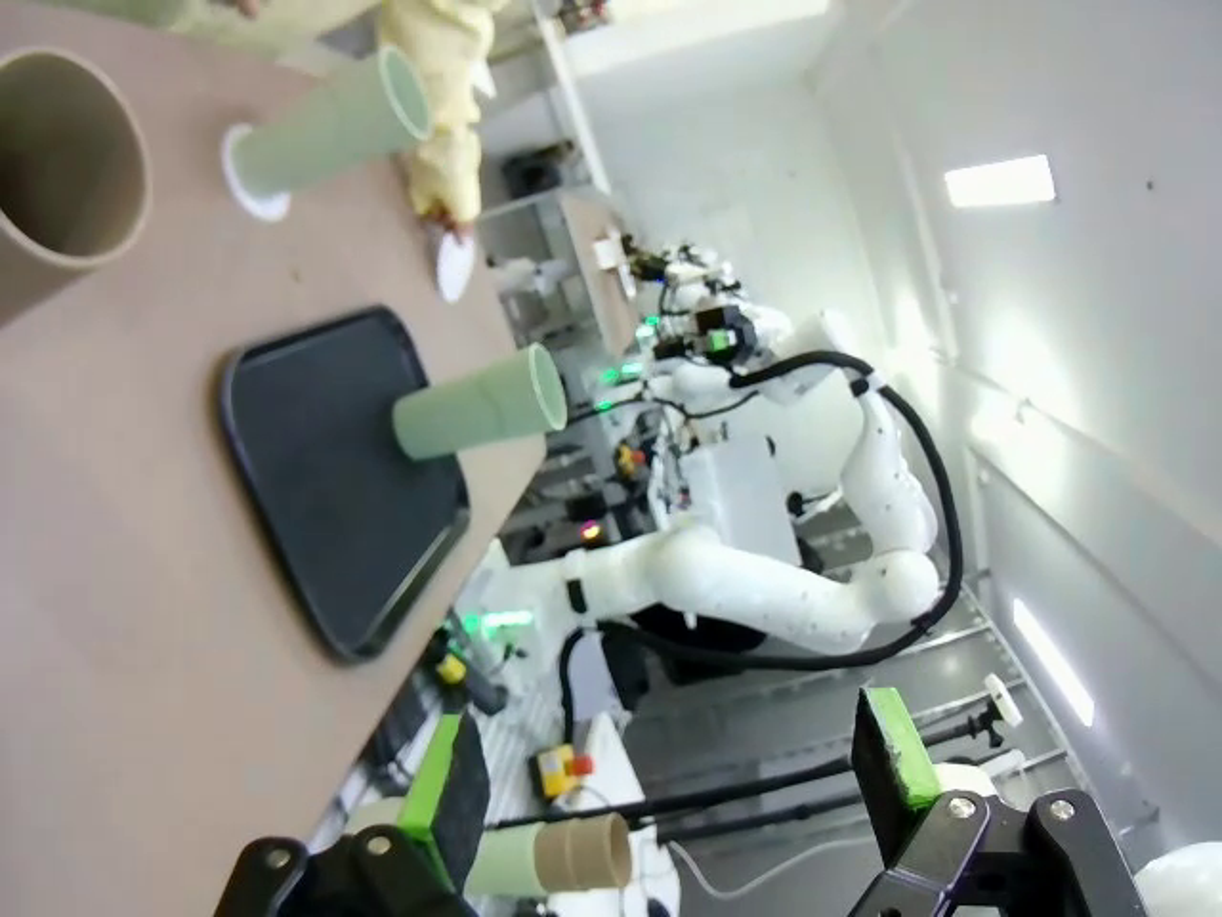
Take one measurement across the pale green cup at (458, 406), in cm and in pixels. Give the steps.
Actual size ≈ 17.6 cm
Edge pixels: (392, 421), (559, 384)
Size in pixels = √((559 − 392)² + (421 − 384)²) = 171 px
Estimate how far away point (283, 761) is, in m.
0.401
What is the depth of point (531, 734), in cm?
115.4
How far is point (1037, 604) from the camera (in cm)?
350.6
